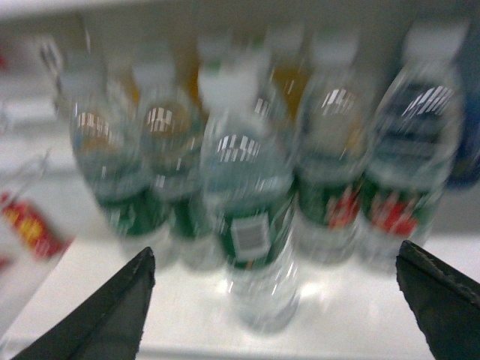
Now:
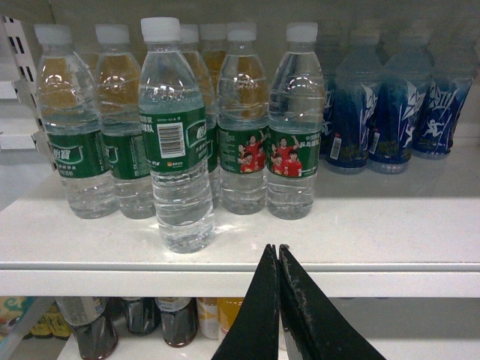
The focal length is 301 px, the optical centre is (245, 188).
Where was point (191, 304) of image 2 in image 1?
hidden
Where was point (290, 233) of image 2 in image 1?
[394, 301]
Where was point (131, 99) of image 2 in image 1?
[187, 157]
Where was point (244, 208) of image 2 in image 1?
[329, 261]
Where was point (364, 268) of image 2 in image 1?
out of view
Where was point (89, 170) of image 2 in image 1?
[144, 228]
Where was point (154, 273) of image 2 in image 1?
out of view
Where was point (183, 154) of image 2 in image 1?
[267, 249]
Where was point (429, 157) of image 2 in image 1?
out of view
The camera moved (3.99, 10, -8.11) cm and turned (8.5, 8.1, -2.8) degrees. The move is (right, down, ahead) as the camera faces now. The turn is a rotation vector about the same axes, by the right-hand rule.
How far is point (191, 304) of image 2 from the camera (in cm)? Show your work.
Match in image 1: hidden, so can't triangulate
Depth by eye ≈ 51.0 cm
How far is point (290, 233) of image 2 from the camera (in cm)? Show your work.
Match in image 1: (394, 301)
Lens distortion: small
Without the rotation = (394, 301) rotated by (-8.5, -8.1, 2.8) degrees = (346, 353)
Parallax in y = 353 - 233 = 120 px
Pixels from centre = 353 - 188 = 165 px
Depth = (focal length × move down - pixels from centre × move ahead) / parallax = (301 × 10 - 165 × (-8.11)) / 120 = (3010 - (-1338.15)) / 120 = 4348.15 / 120 = 36.2 cm
